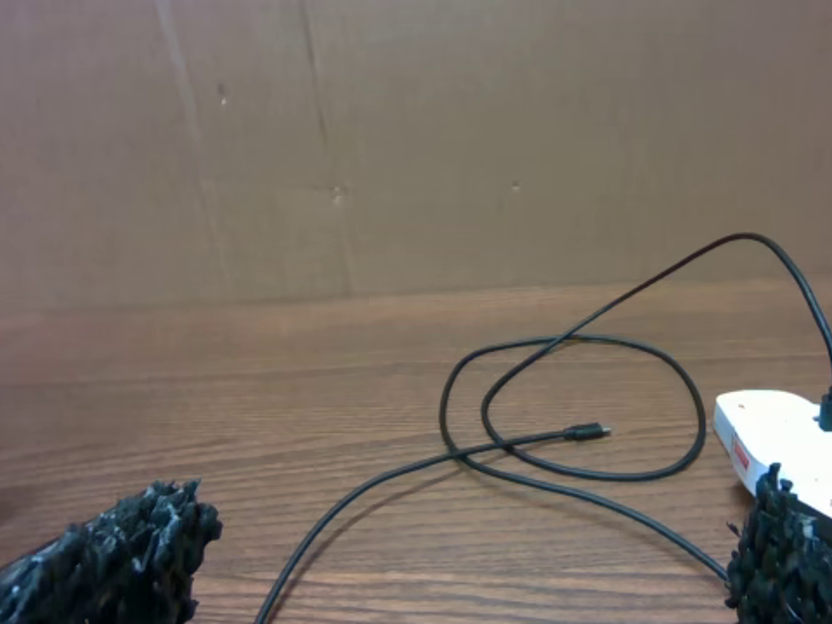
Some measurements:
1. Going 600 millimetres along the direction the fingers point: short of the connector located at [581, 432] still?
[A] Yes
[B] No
[B]
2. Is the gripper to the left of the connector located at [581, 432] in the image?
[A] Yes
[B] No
[A]
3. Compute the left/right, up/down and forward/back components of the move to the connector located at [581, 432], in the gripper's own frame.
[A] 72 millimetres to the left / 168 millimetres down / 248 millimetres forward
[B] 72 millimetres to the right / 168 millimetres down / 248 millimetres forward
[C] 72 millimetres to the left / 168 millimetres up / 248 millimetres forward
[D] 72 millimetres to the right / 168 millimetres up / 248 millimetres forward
[B]
